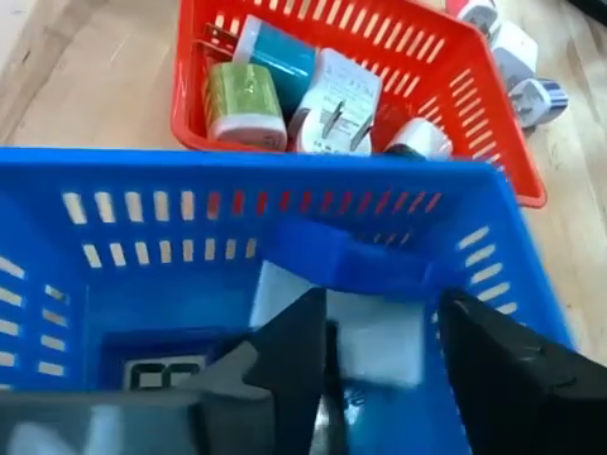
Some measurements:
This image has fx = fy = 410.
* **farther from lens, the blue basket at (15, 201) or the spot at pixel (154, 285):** The spot at pixel (154, 285).
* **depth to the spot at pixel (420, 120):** 0.201 meters.
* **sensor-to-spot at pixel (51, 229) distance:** 0.117 meters.
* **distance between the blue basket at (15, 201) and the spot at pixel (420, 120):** 0.166 meters.
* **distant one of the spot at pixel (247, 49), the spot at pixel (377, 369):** The spot at pixel (247, 49).
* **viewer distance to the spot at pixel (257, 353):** 0.069 meters.
